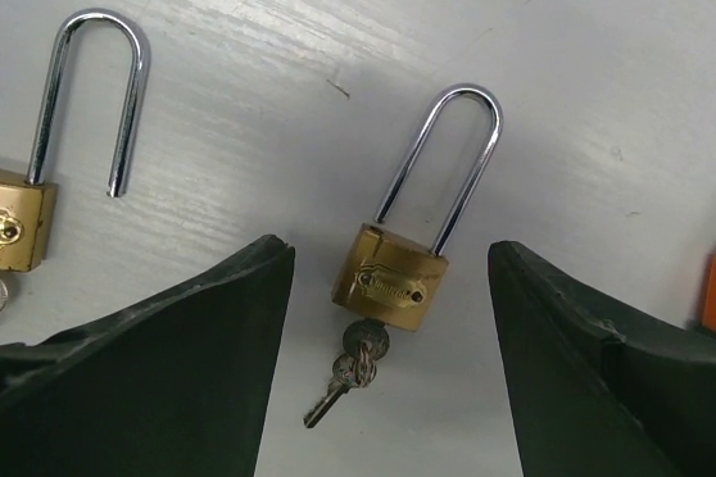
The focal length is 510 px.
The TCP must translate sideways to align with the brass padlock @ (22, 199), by 10cm to the left.
